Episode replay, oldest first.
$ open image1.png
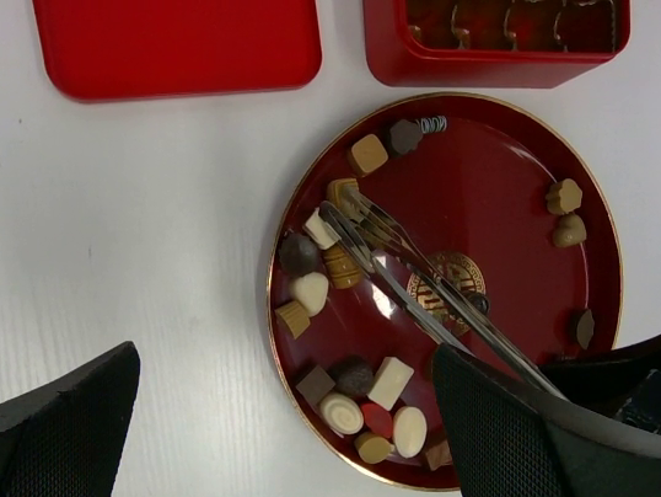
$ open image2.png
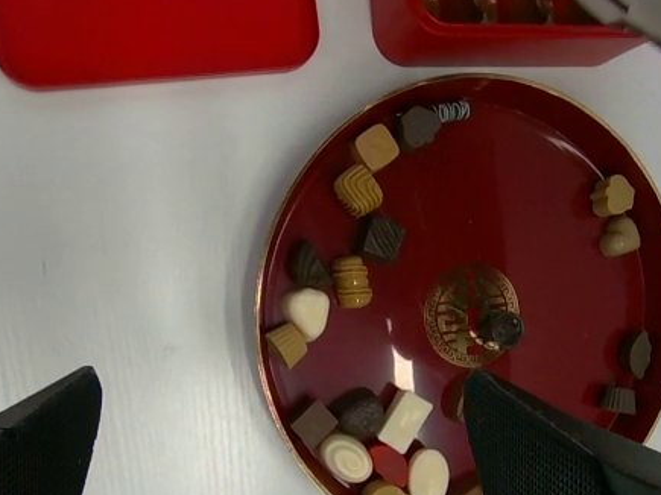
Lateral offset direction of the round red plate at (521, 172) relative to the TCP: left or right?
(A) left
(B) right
B
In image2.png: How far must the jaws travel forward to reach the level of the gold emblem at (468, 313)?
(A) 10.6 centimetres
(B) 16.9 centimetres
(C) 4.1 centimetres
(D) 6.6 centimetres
B
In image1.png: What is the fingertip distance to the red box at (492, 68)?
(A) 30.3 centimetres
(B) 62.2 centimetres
A
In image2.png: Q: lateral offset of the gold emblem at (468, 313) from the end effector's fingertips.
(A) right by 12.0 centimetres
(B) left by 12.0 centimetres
A
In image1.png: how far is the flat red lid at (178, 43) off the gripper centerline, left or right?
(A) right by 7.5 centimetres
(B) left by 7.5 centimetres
B
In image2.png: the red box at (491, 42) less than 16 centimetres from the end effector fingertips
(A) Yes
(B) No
B
